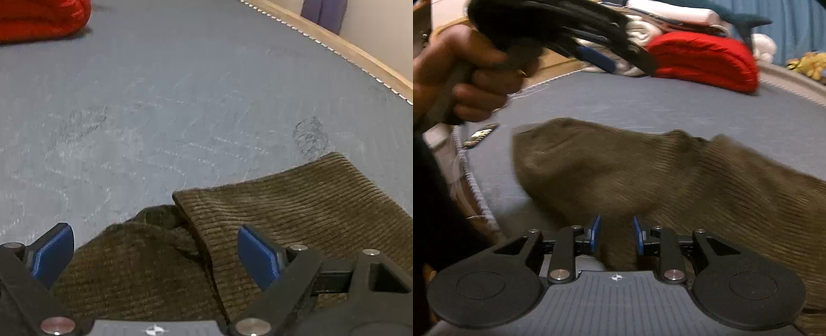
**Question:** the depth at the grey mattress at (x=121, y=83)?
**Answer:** 25.2 inches

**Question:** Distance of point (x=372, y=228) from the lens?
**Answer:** 15.6 inches

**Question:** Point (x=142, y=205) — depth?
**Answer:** 16.2 inches

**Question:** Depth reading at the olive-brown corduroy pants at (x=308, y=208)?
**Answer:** 16.0 inches

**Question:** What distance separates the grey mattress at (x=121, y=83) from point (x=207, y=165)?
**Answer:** 10.9 inches

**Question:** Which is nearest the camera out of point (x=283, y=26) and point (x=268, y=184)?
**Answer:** Point (x=268, y=184)

